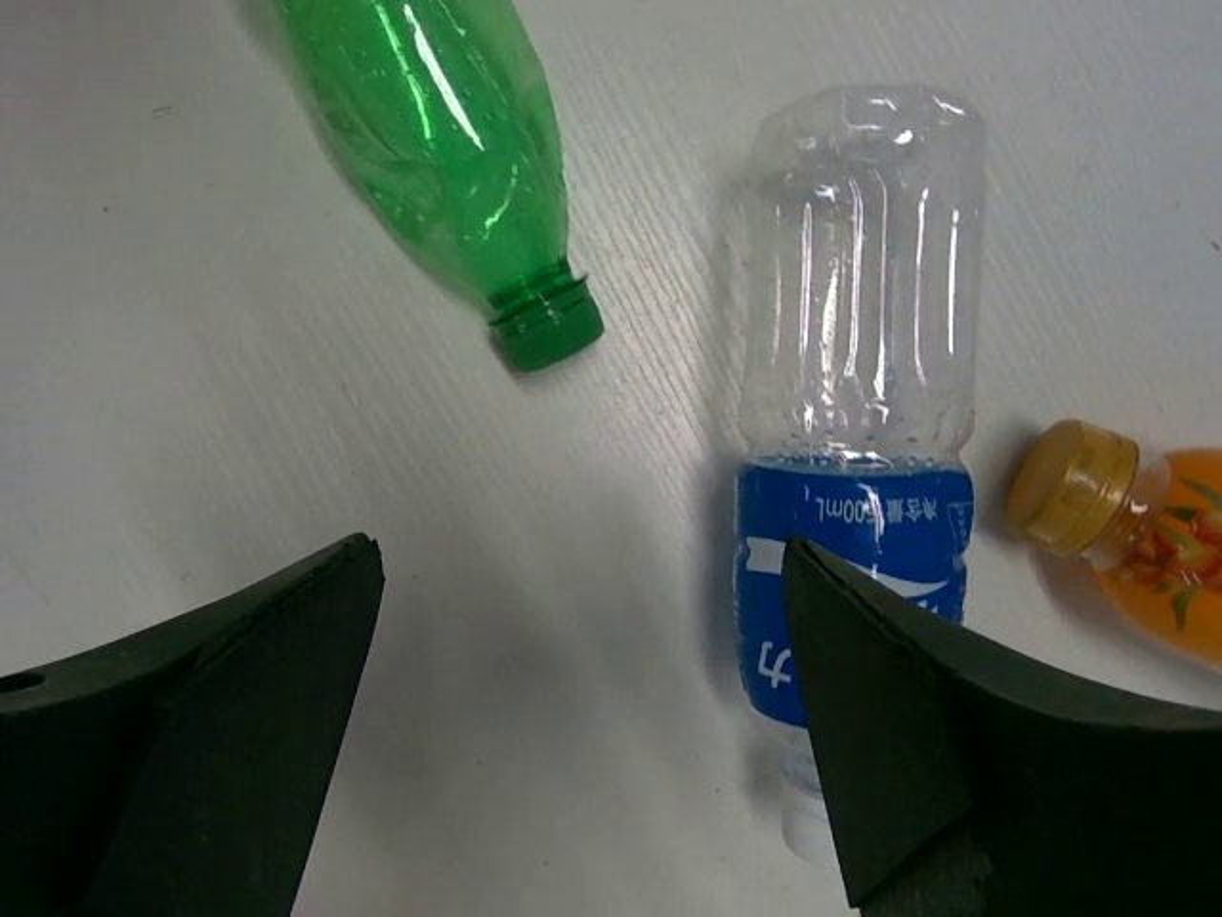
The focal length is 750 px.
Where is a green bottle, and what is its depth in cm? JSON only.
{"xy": [430, 86], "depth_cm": 18.3}
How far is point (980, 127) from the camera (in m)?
0.241
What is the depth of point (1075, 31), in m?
0.241
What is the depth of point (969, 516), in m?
0.199
